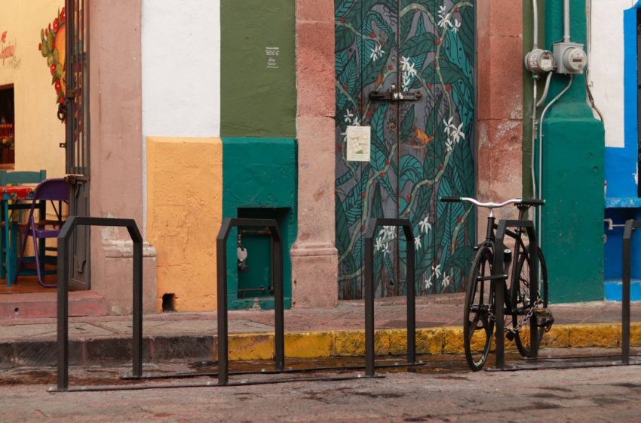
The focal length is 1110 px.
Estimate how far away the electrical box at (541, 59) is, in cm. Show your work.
Opposite edges: (524, 61), (554, 61)
True size ≈ 31.6 cm
Size in pixels = 554 - 524 = 30 px
Distance = focal length × true size / size in pixels = 1110 × 31.6 / 30 = 1169.2 cm
